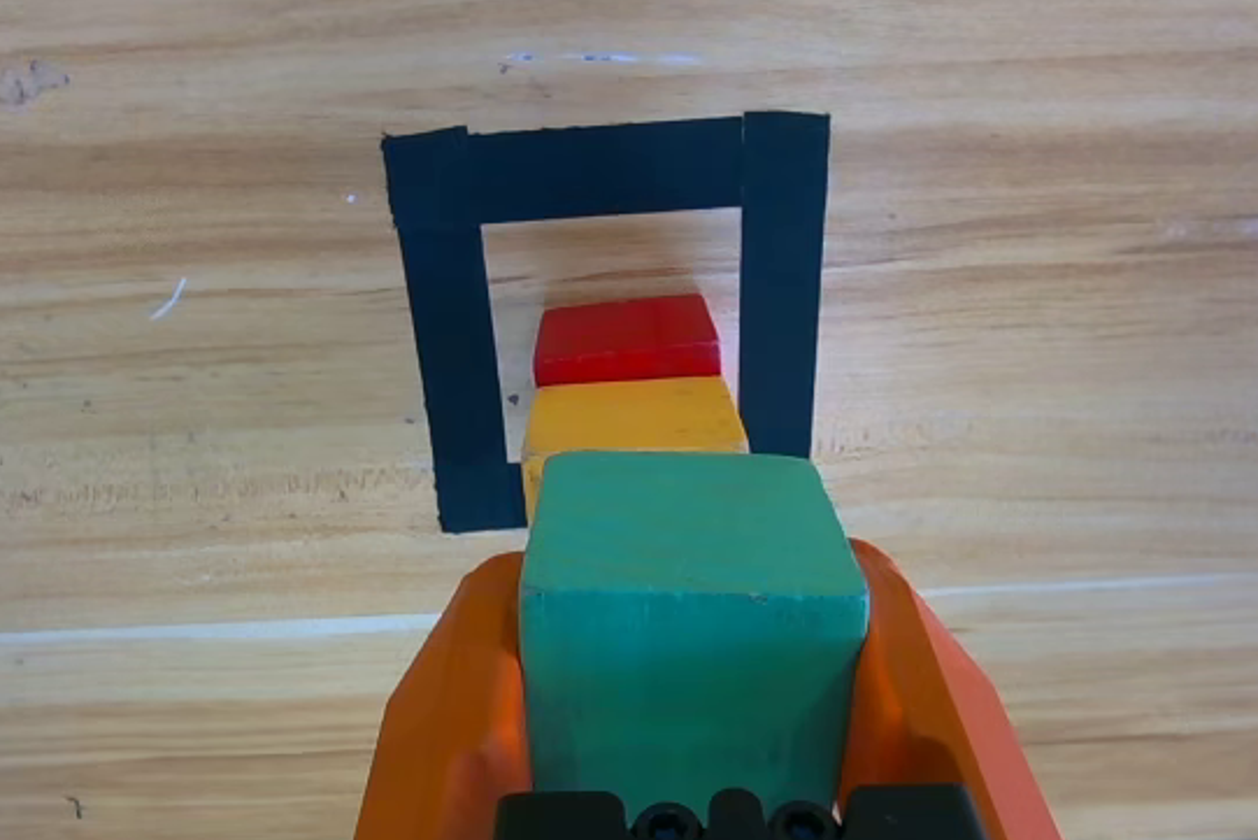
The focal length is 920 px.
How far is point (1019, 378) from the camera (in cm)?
23.8
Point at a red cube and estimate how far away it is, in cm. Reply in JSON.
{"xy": [626, 340], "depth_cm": 20.1}
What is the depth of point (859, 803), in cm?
7.9
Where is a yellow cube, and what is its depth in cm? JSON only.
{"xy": [668, 415], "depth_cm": 17.6}
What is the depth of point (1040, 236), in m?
0.22
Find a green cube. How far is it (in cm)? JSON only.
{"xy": [694, 589], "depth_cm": 10.7}
